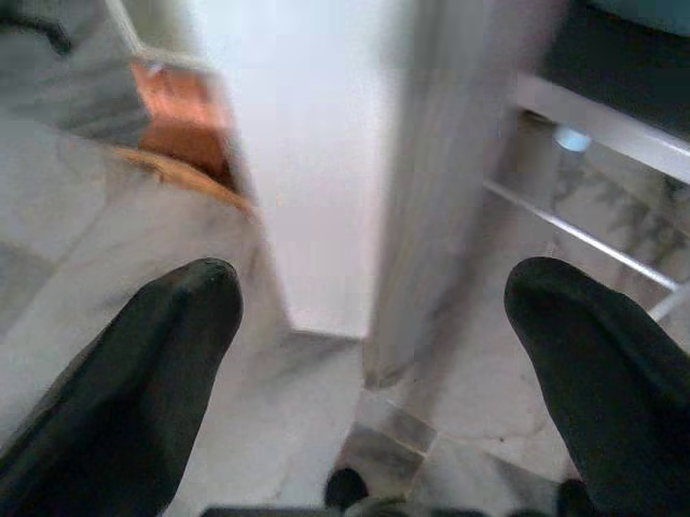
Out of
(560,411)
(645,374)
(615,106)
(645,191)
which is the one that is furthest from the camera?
(645,191)

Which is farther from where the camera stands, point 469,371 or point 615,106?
point 469,371

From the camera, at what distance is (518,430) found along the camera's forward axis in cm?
68.5

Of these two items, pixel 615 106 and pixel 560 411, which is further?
pixel 615 106

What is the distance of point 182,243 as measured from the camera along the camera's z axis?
843 mm

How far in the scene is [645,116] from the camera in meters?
0.479

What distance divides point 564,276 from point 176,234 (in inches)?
33.73

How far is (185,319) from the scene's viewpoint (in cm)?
7.4

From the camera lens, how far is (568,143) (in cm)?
94.0

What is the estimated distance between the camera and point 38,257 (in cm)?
84.0

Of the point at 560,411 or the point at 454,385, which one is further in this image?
the point at 454,385

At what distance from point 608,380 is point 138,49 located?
884mm

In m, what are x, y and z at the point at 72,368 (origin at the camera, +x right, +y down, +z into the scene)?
(-0.040, 0.016, 0.064)

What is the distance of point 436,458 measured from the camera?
2.183 ft

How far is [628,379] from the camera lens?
65mm

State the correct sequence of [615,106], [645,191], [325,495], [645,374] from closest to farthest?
1. [645,374]
2. [615,106]
3. [325,495]
4. [645,191]

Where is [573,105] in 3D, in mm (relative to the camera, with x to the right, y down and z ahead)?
(257, -177, 502)

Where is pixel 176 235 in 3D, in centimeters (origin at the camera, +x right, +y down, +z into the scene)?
(-33.3, -4.6, 85.2)

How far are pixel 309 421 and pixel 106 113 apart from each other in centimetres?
84.6

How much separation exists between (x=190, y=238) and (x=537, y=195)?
699mm

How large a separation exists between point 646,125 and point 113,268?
0.855m

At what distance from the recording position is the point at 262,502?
63.5cm

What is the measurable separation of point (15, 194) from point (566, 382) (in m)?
1.117
